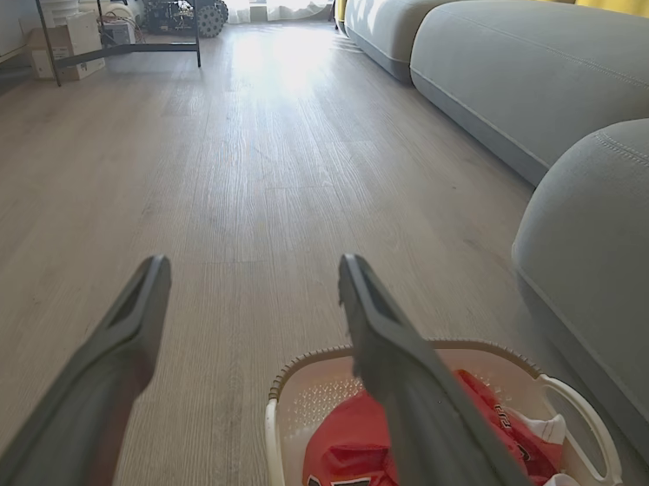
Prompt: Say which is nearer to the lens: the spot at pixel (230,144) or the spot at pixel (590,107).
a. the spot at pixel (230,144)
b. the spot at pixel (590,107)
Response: b

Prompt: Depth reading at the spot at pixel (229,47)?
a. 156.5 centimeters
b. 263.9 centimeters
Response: b

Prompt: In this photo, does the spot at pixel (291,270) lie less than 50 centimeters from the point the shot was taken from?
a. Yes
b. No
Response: b

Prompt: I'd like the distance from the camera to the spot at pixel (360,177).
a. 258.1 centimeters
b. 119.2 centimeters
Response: b

